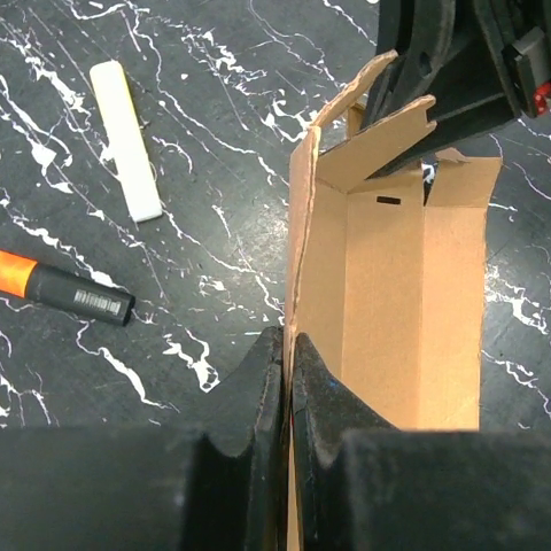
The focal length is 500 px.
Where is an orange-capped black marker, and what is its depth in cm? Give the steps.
Position in the image: (57, 288)
Opposite edges: (52, 306), (63, 270)
Span in the image = √((63 - 52)² + (306 - 270)²) = 38 px
Physical span ≈ 2.7 cm
Depth = focal length · physical span / span in the image = 500 · 2.7 / 38 = 35.5 cm
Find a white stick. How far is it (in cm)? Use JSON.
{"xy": [126, 138], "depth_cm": 36.1}
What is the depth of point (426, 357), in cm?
34.2
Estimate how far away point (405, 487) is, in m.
0.031
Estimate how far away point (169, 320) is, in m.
0.367
